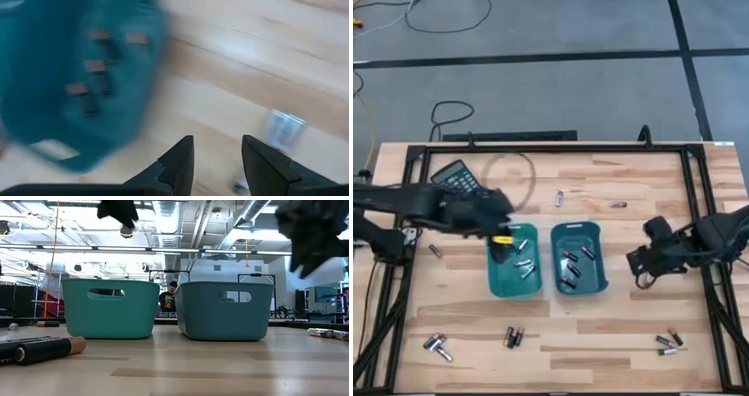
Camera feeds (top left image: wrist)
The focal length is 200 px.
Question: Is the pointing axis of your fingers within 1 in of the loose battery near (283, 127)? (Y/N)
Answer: N

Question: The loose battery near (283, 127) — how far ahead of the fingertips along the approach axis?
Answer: roughly 3.6 in

